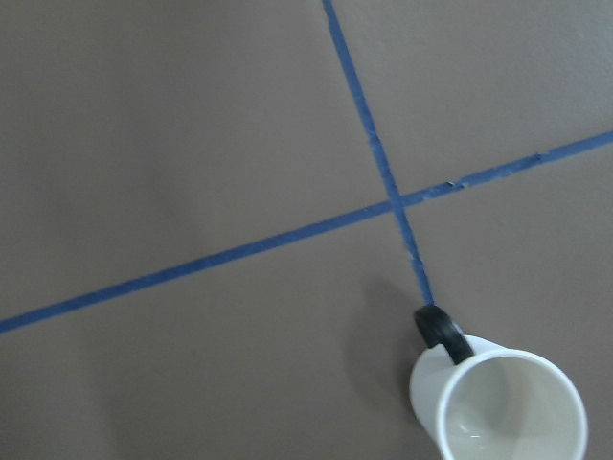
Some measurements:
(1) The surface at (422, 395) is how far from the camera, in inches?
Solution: 12.6 in
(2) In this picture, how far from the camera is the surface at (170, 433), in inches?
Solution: 14.2 in
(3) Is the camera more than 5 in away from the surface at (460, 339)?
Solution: Yes
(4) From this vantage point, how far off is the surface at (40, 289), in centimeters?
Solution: 36.4 cm
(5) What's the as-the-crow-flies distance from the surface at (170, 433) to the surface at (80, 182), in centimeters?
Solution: 21.9 cm
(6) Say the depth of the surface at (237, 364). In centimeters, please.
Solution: 36.3 cm
